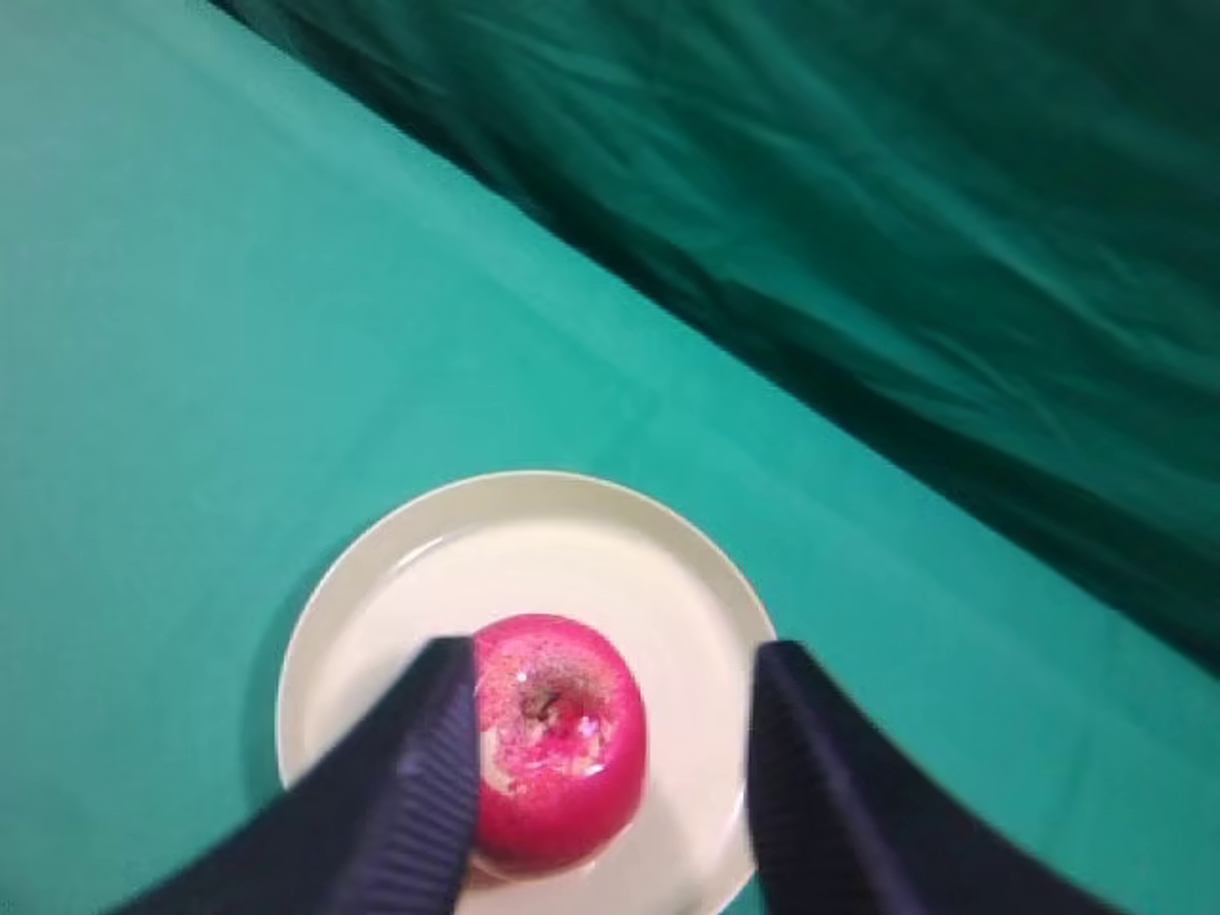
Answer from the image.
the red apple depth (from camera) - 0.28 meters
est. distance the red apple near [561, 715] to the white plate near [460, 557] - 0.12 meters
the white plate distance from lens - 0.39 meters
